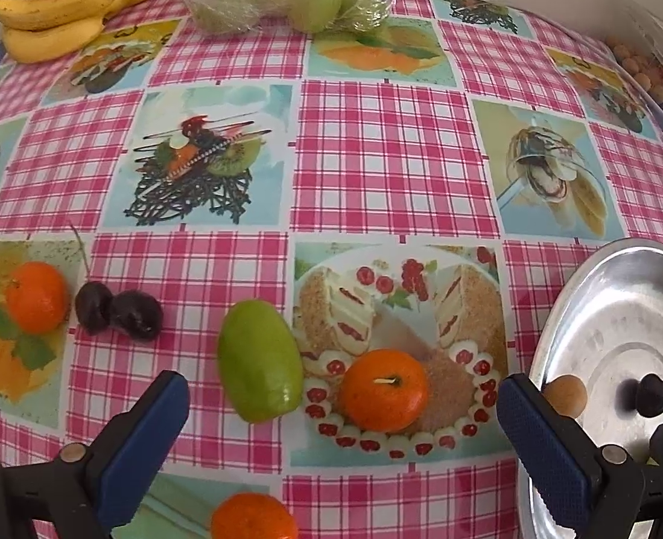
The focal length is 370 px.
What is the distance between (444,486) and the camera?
15.2cm

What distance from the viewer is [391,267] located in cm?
19.3

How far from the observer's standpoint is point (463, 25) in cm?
29.5

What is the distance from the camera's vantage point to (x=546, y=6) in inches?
12.15

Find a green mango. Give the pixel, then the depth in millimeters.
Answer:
(260,360), 143 millimeters

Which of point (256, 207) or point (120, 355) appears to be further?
point (256, 207)

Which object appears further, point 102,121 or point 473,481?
point 102,121

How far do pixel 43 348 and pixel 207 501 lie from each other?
0.129m

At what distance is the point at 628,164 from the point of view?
0.782 ft

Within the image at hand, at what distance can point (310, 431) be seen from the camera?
162mm

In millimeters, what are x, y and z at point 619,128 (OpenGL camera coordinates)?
(271, 132, -253)

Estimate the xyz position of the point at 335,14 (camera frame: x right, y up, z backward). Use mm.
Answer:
(2, 197, -238)

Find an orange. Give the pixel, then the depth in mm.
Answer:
(382, 390), 143 mm

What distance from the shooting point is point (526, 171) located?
0.224m

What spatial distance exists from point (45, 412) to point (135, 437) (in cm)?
14.5

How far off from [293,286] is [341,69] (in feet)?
0.562

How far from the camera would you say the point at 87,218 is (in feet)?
0.646

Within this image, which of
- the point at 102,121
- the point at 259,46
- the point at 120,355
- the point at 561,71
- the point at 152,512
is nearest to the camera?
the point at 152,512

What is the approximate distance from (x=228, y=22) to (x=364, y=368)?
27.3 centimetres
